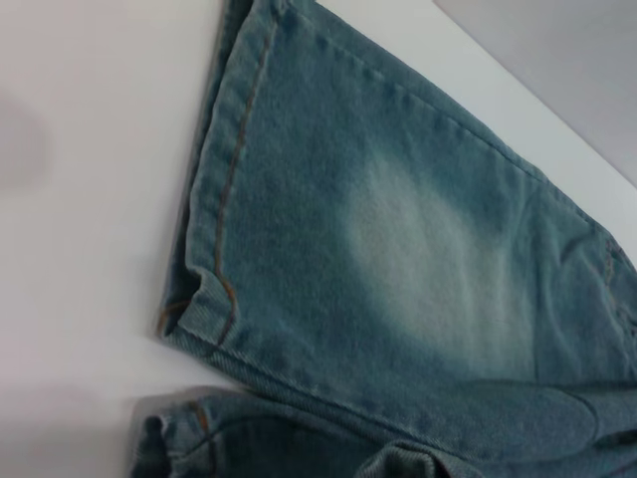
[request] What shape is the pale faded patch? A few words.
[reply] a soft-edged elongated oval
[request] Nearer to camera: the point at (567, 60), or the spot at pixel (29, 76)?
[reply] the spot at pixel (29, 76)
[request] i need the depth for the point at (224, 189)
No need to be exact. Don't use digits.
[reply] twenty-three centimetres
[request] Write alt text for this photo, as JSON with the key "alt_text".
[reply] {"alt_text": "Faded blue denim garment with orange stitching lying on a white surface"}
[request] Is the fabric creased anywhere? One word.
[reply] Yes
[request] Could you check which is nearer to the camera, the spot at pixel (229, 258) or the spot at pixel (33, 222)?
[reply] the spot at pixel (33, 222)
